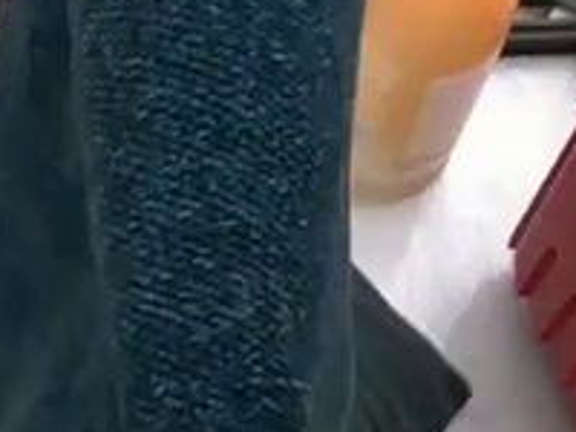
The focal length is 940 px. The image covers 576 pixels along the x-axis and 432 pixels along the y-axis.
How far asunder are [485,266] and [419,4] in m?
0.199

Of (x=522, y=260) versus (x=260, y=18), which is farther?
(x=522, y=260)

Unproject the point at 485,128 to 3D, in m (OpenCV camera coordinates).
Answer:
(0.140, -0.062, 0.741)

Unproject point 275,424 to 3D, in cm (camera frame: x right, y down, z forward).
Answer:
(-0.1, 1.7, 7.7)

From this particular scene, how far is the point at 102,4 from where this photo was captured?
8.0 cm

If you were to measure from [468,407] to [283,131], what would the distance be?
542 millimetres

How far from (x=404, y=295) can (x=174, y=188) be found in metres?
0.570

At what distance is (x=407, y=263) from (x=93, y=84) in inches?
23.05

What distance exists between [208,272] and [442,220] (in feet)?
2.017

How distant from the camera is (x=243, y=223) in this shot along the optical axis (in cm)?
7.9

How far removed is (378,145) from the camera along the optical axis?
0.631 meters

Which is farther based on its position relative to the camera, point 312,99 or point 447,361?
point 447,361

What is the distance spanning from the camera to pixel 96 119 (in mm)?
79

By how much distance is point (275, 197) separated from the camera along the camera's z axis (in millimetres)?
80

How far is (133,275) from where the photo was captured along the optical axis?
0.078m

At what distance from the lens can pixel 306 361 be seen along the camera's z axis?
8.0 centimetres

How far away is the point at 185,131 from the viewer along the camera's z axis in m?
0.078

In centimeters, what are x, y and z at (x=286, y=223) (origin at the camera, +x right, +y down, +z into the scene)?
(0.0, 0.1, 8.1)

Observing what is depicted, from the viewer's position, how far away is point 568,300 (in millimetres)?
572
